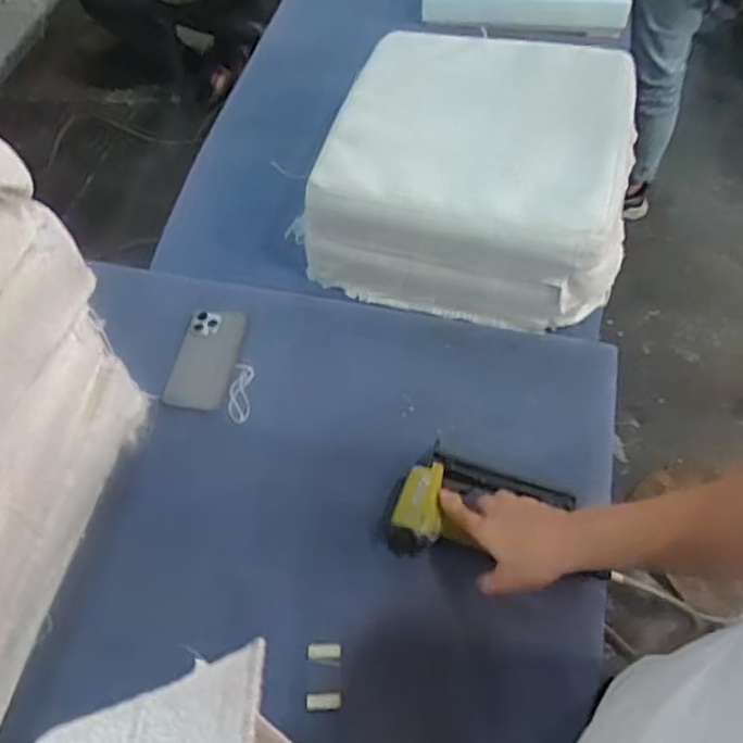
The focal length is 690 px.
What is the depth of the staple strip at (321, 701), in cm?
72.0
